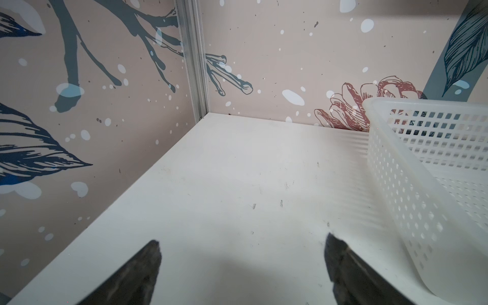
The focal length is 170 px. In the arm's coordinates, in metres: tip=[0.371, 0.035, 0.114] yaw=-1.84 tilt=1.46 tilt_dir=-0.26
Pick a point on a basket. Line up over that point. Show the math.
Basket: pixel (427, 142)
Spot straight below the gripper: below the image
Gap right in the image ≈ 0.304 m
Gap up in the image ≈ 0.190 m
Image right, in the arm's axes = (cos(yaw), sin(yaw)) = (cos(-1.84), sin(-1.84)) = (-0.266, -0.964)
Image up, in the arm's axes = (-sin(yaw), cos(yaw)) = (0.964, -0.266)
Move = gap right × image right + gap up × image up = 0.304 × (-0.266, -0.964) + 0.190 × (0.964, -0.266) = (0.102, -0.344) m
Goal = tip + move = (0.371, 0.035) + (0.102, -0.344) = (0.473, -0.309) m
Length of the move = √(0.102² + (-0.344)²) = 0.359 m
Already lined up (within 0.02 m)? 0.359 ≥ 0.02, so no
